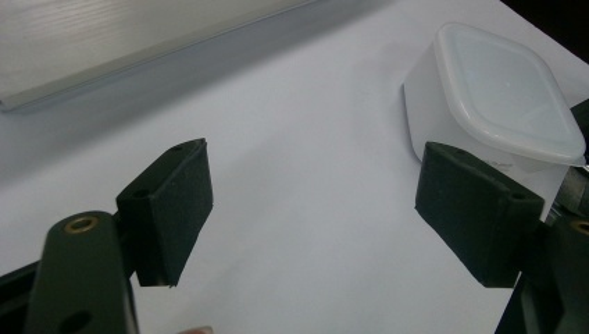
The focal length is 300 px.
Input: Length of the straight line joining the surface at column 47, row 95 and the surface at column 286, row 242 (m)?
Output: Just about 0.18 meters.
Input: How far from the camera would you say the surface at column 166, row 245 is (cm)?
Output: About 8 centimeters from the camera.
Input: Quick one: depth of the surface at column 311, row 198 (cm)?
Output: Roughly 21 centimeters from the viewpoint.
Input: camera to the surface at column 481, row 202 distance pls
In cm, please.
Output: Close to 8 centimeters.
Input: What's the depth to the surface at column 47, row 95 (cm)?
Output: Close to 19 centimeters.
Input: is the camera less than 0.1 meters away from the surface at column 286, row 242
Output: no
